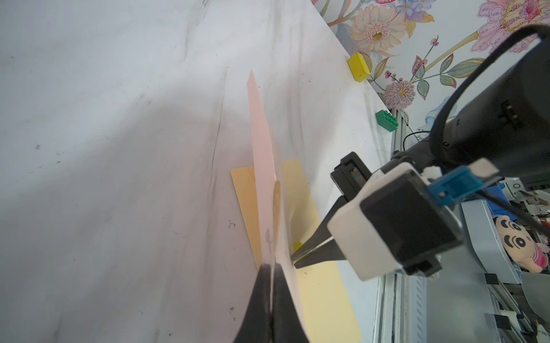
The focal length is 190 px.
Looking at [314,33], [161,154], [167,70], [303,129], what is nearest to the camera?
[161,154]

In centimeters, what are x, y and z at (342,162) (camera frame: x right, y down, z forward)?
(6.2, -0.4, 17.1)

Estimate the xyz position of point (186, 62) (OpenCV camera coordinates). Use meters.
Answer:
(-0.097, -0.111, 0.218)

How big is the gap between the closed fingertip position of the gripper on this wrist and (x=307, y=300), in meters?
0.143

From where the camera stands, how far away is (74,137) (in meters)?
0.140

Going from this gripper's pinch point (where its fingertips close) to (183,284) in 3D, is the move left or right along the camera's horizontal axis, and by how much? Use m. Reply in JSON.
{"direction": "left", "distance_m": 0.069}

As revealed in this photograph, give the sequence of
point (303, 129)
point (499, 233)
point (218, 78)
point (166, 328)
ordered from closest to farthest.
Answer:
point (166, 328)
point (218, 78)
point (303, 129)
point (499, 233)

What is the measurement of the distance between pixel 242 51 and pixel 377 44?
0.475 m

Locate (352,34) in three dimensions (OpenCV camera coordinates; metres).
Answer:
(0.236, -0.367, 0.568)

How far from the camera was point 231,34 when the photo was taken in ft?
0.913

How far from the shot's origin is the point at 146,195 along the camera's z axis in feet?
0.505

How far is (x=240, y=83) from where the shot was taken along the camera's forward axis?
25.6 centimetres

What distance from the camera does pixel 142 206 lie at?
0.150 metres

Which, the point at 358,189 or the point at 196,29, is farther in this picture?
the point at 196,29

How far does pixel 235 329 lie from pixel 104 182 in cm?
14.9

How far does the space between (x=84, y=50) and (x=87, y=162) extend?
9.5 centimetres

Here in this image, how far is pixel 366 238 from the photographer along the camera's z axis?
8.7cm

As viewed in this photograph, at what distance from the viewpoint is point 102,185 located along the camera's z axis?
0.461ft

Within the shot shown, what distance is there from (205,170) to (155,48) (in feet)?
0.437

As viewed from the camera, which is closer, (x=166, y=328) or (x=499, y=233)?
(x=166, y=328)

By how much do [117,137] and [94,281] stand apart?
9.8cm

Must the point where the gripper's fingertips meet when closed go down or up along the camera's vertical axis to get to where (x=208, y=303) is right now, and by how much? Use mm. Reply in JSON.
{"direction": "down", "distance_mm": 52}

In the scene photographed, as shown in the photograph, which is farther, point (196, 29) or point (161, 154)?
point (196, 29)

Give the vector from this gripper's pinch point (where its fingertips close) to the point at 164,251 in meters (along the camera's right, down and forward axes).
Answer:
(-0.084, 0.011, 0.053)

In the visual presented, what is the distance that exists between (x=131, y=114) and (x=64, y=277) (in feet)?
0.383

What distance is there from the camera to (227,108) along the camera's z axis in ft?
0.755

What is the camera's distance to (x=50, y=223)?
12.0 cm
